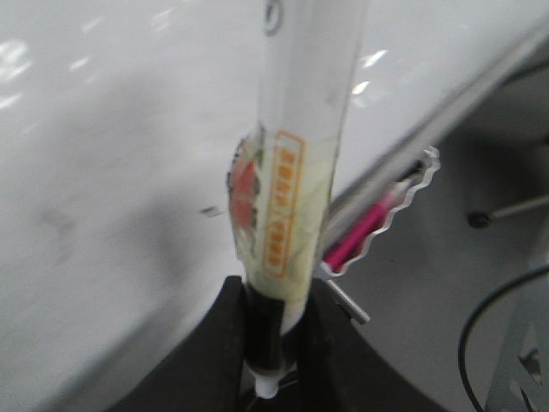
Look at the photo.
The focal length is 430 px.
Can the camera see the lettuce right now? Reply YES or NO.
NO
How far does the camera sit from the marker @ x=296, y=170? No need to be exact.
71 mm
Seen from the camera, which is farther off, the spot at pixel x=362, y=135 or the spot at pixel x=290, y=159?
the spot at pixel x=362, y=135
